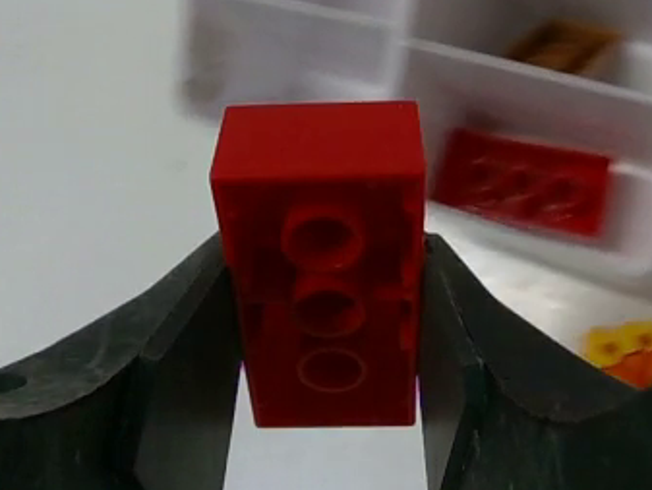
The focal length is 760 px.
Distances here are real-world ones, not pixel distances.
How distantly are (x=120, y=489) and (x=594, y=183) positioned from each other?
0.202 metres

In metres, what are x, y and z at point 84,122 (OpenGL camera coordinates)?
(-0.133, 0.068, -0.420)

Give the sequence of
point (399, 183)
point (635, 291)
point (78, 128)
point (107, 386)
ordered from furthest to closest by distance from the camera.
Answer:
point (78, 128) → point (635, 291) → point (399, 183) → point (107, 386)

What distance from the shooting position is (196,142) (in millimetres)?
384

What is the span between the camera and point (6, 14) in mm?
464

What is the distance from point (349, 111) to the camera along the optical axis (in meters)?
0.120

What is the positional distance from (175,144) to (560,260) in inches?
7.93

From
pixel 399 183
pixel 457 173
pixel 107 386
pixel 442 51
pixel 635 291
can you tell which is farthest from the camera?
pixel 635 291

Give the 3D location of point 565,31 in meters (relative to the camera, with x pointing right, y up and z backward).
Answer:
(0.099, 0.087, -0.300)

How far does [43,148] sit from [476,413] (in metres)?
0.407

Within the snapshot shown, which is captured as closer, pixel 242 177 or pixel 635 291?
pixel 242 177

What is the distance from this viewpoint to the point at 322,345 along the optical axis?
13.2cm

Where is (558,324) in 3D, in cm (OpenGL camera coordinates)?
(9.0, -3.0, -29.5)

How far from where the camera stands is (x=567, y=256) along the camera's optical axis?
29.5cm

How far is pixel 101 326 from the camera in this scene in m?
0.100

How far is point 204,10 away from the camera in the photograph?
0.294 m

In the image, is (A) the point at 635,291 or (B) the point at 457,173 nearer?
(B) the point at 457,173

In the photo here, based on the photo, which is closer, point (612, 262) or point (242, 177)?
point (242, 177)

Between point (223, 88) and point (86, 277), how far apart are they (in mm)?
142

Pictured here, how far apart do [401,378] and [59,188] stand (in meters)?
0.327

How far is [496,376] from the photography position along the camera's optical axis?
8.1cm

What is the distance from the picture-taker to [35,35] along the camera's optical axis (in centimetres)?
44.9

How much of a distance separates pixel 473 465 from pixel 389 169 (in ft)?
0.159
